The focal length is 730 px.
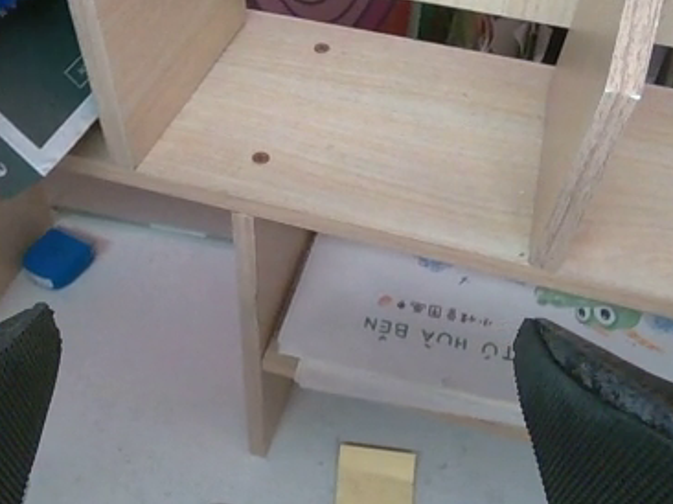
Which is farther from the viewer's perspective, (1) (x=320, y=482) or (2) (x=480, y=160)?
(1) (x=320, y=482)

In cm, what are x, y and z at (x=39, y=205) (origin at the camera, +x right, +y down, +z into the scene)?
(-25.2, -4.0, 60.2)

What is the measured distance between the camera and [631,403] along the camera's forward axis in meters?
0.103

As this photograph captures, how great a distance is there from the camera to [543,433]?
0.138 m

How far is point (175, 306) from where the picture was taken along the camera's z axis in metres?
0.582

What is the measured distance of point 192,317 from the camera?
57.6 centimetres

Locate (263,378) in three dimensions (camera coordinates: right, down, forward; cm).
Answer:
(-4.3, 7.4, 42.6)

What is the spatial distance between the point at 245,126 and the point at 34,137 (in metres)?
0.102

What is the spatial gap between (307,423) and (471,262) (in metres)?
0.255

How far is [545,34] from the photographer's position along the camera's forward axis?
0.544 metres

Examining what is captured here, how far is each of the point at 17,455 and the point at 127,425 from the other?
40.5cm

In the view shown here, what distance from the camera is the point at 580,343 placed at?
0.126m

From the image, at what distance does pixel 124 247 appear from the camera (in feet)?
2.034

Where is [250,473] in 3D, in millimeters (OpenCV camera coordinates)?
(-58, 151, 494)

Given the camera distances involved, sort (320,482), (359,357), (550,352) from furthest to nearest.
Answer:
(320,482) → (359,357) → (550,352)

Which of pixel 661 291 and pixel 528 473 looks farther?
pixel 528 473

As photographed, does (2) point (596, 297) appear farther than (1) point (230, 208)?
No

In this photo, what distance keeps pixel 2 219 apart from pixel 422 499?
37.8 cm

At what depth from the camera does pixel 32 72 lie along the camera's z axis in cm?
28.7

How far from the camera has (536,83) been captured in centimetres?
38.2

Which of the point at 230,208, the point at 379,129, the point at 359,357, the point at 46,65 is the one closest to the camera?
the point at 46,65

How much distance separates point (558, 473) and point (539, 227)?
0.179 m

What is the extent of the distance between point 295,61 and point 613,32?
0.184m
